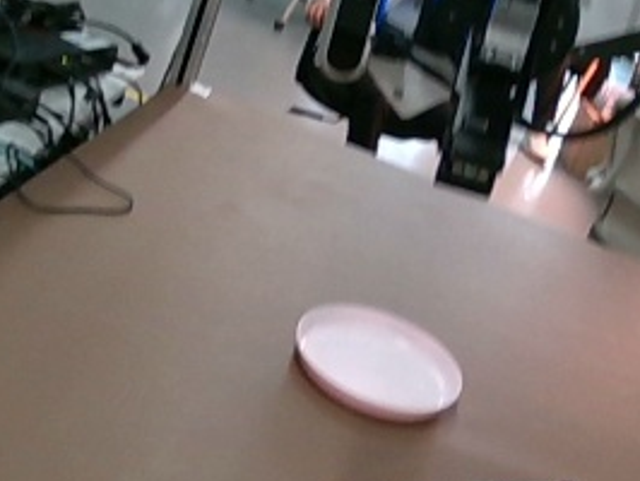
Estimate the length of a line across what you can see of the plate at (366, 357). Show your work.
Physical size: about 17.9 cm
Edges: (299, 324), (454, 401)
Size in pixels = sqrt((454 - 299)^2 + (401 - 324)^2) = 173 px
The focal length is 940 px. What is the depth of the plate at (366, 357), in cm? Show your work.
Distance from the camera = focal length * physical size / size in pixels = 940 * 17.9 / 173 = 97.3 cm
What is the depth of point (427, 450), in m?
0.897
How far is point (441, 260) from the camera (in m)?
1.339
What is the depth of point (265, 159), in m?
1.434
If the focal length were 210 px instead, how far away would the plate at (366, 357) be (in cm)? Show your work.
Distance from the camera = focal length * physical size / size in pixels = 210 * 17.9 / 173 = 21.7 cm
